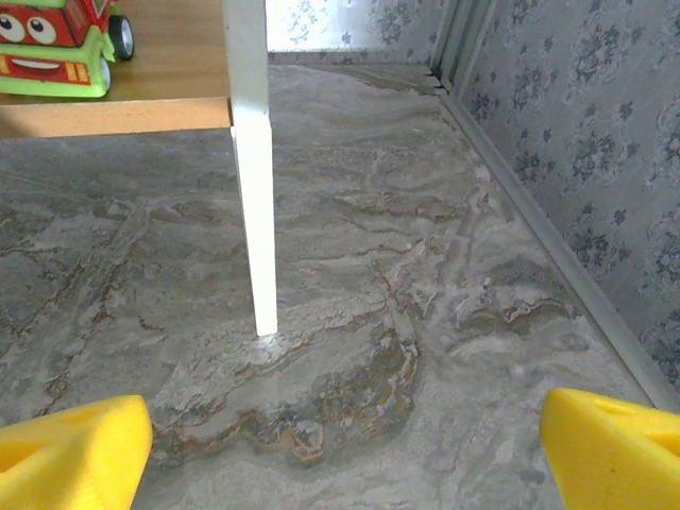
- the red blocky toy seen at <53, 48> z distance from camera: 109mm.
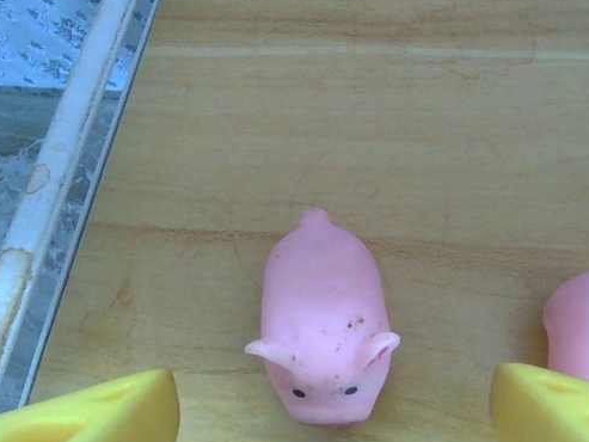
- the pink pig toy seen at <321, 320> z distance from camera: 102mm.
